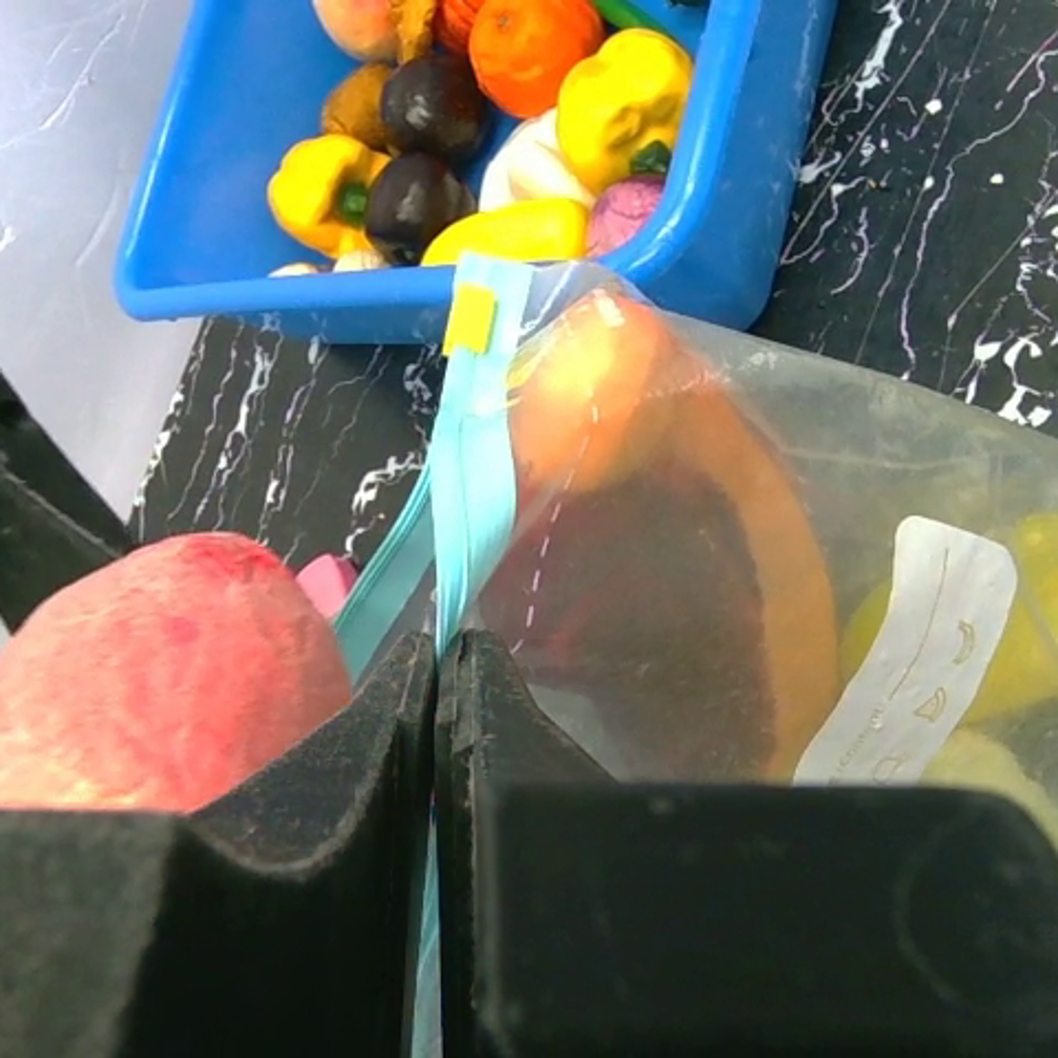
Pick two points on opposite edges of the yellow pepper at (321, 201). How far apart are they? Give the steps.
Actual span ≈ 6.6 cm
Edge pixels: (311, 248), (336, 136)
Apparent span = √((336 - 311)² + (248 - 136)²) = 115 px
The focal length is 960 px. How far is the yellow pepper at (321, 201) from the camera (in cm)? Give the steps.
Depth = focal length × actual span / apparent span = 960 × 6.6 / 115 = 55.1 cm
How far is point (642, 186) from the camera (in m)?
0.400
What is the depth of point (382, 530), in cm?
55.5
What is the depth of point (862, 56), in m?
0.431
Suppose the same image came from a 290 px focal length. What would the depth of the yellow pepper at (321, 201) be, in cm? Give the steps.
Depth = focal length × actual span / apparent span = 290 × 6.6 / 115 = 16.6 cm
